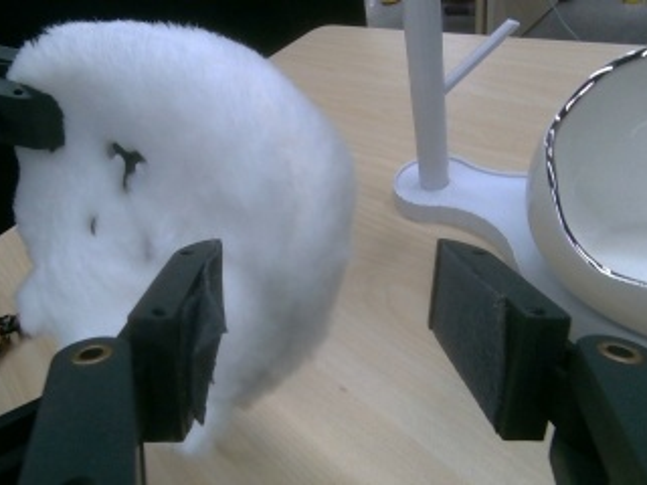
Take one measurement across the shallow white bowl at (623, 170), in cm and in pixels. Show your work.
Physical size ~ 10.1 cm
Opposite edges: (622, 59), (622, 322)
Size in pixels = 322 - 59 = 263 px
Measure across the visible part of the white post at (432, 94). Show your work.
Physical size ~ 1.8 cm
Opposite edges: (412, 95), (444, 94)
Size in pixels = sqrt((444 - 412)**2 + (95 - 94)**2) = 32 px
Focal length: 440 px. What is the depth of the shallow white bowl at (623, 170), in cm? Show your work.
Distance from the camera = focal length * physical size / size in pixels = 440 * 10.1 / 263 = 16.9 cm
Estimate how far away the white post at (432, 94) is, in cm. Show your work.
Distance from the camera = focal length * physical size / size in pixels = 440 * 1.8 / 32 = 24.8 cm
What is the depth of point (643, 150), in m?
0.165
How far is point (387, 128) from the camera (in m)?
0.398
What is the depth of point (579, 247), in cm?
17.1
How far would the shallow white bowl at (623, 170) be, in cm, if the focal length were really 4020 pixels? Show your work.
Distance from the camera = focal length * physical size / size in pixels = 4020 * 10.1 / 263 = 154.4 cm
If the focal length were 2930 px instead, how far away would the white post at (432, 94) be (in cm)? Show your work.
Distance from the camera = focal length * physical size / size in pixels = 2930 * 1.8 / 32 = 164.8 cm
